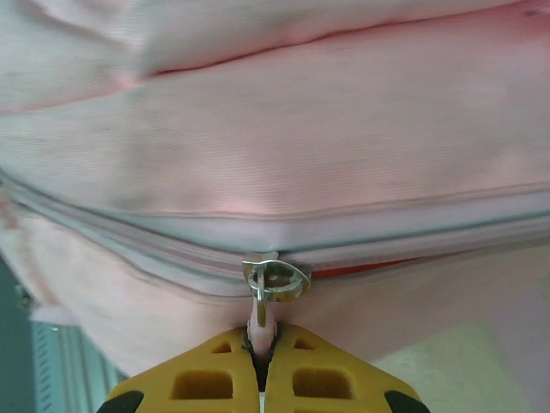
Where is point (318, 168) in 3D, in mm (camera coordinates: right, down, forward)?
(10, -8, 83)

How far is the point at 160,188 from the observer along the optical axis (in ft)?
0.291

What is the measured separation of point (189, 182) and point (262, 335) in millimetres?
38

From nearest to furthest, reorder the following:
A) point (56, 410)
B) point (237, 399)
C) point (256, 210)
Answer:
point (237, 399) < point (256, 210) < point (56, 410)

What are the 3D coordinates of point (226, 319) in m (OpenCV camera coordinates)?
(-0.012, 0.027, 0.089)

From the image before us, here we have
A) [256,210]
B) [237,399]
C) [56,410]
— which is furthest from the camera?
[56,410]

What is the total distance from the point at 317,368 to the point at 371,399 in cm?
1.3

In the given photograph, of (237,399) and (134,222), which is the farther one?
(134,222)

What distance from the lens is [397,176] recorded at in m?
0.083

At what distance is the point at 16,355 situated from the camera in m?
0.473

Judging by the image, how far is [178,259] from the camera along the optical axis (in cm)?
8.9

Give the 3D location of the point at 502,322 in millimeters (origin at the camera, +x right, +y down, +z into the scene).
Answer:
(131, 67, 218)

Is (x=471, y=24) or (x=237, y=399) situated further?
(x=471, y=24)

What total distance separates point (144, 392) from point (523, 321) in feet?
0.737

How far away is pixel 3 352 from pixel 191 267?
56.9 cm

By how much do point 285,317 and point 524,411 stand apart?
0.188 metres

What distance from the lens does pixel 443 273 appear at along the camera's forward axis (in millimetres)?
96

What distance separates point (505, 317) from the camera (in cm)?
21.8

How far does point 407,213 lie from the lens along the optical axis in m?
0.082

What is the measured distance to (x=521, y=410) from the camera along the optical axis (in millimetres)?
200

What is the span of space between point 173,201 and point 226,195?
1.4 centimetres

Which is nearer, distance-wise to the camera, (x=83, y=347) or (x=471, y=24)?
(x=471, y=24)

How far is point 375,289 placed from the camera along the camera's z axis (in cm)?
9.3
